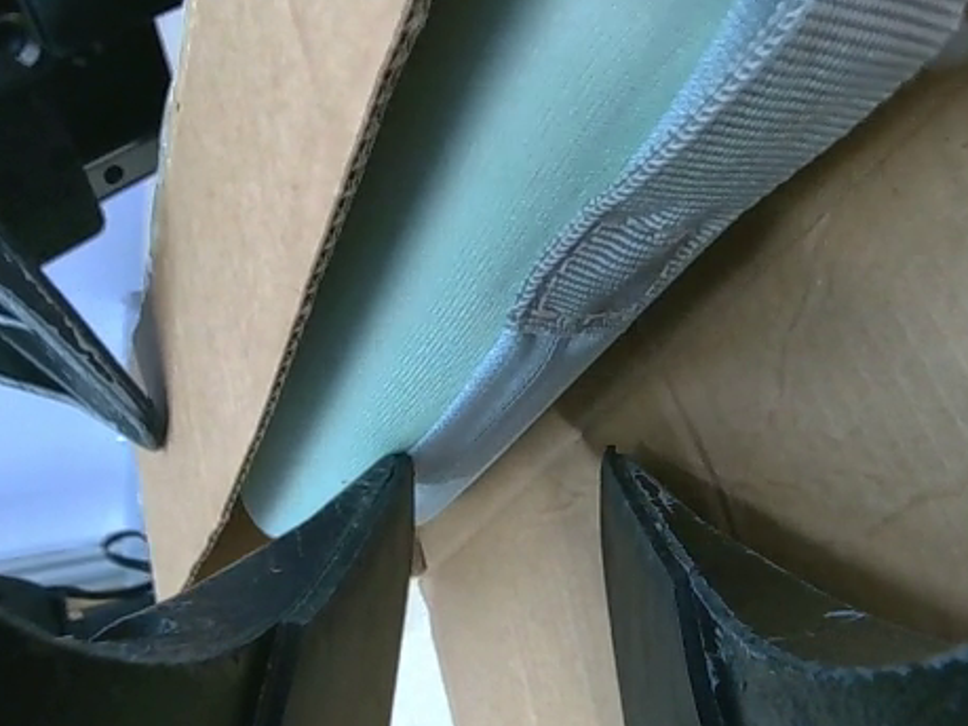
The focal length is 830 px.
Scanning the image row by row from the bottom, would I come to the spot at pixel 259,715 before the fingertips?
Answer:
yes
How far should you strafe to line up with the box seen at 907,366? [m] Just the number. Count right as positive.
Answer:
0.052
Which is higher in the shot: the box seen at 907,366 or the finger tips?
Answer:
the box seen at 907,366
